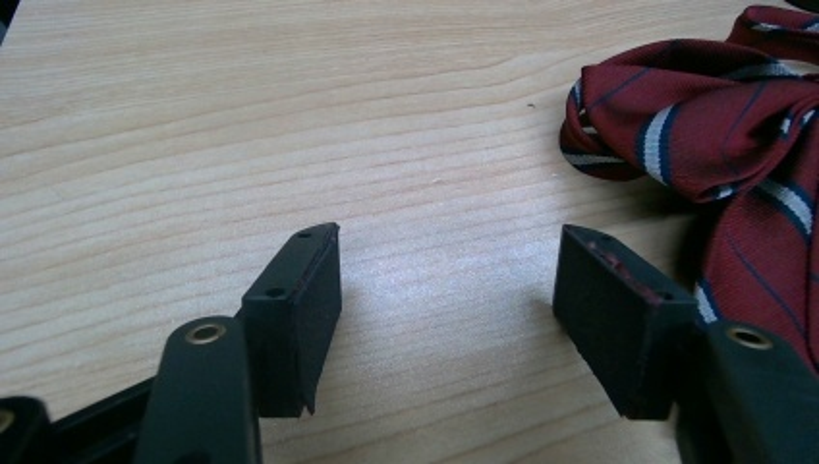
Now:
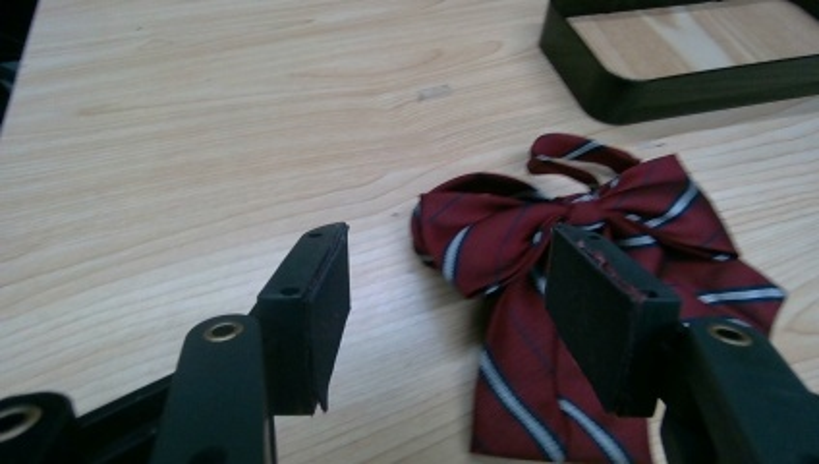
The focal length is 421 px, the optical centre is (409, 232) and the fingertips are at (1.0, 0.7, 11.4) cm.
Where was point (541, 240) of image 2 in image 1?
[789, 131]
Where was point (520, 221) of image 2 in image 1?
[754, 104]
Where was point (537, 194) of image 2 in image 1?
[776, 68]
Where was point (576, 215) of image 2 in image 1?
out of view
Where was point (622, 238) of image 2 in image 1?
out of view
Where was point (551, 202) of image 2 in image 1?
[801, 79]
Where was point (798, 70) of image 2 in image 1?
out of view
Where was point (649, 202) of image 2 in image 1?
out of view
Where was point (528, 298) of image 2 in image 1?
[758, 217]
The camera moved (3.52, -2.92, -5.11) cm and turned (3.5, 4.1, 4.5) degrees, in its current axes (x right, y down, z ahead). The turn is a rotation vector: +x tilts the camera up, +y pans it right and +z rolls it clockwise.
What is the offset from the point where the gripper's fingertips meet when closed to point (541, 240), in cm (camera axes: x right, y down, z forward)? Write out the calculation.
In image 1: (789, 131)
Lens distortion: small
With the camera's turn undone = (789, 131) rotated by (-3.5, -4.1, -4.5) degrees = (726, 137)
Shift in x = 726 - 541 = 185 px
Pixels from centre = 726 - 409 = 317 px
Depth = (focal length * move right - pixels from centre * move ahead) / shift = (421 * 3.52 - 317 * (-5.11)) / 185 = (1481.92 - (-1619.87)) / 185 = 3101.79 / 185 = 16.8 cm
Right of the camera = (x - centre x) * depth / focal length = (541 - 409) * 16.8 / 421 = 5.3 cm
Down from the camera = (y - centre y) * depth / focal length = (240 - 232) * 16.8 / 421 = 0.3 cm
From the fingertips = (right, down, depth) - fingertips = (5.3, 0.3, 16.8) - (1.0, 0.7, 11.4) = (4.3, -0.4, 5.4) cm
If I closed now, would that point be between the fingertips? no
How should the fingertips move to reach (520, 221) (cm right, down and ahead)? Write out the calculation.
In image 1: (754, 104)
Lens distortion: small
With the camera's turn undone = (754, 104) rotated by (-3.5, -4.1, -4.5) degrees = (692, 114)
Shift in x = 692 - 520 = 172 px
Pixels from centre = 692 - 409 = 283 px
Depth = (focal length * move right - pixels from centre * move ahead) / shift = (421 * 3.52 - 283 * (-5.11)) / 172 = (1481.92 - (-1446.13)) / 172 = 2928.05 / 172 = 17.0 cm
Right of the camera = (x - centre x) * depth / focal length = (520 - 409) * 17.0 / 421 = 4.5 cm
Down from the camera = (y - centre y) * depth / focal length = (221 - 232) * 17.0 / 421 = -0.4 cm
From the fingertips = (right, down, depth) - fingertips = (4.5, -0.4, 17.0) - (1.0, 0.7, 11.4) = (3.5, -1.1, 5.6) cm
If I closed now, would that point be between the fingertips? no
